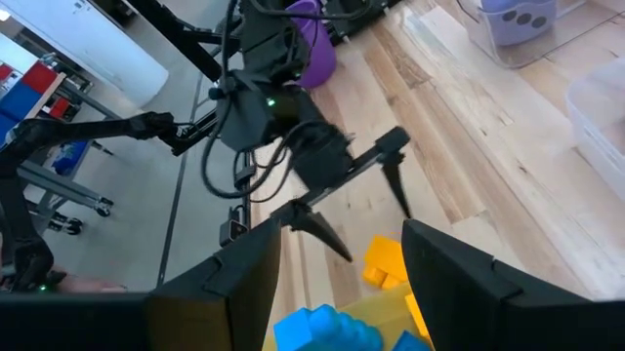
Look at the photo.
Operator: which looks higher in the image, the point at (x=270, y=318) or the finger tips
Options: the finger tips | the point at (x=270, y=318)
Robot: the finger tips
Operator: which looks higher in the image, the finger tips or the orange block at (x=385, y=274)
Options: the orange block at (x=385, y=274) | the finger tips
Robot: the finger tips
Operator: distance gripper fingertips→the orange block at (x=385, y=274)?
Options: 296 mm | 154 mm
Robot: 296 mm
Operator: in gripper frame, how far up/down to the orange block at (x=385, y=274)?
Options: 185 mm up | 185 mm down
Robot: 185 mm down
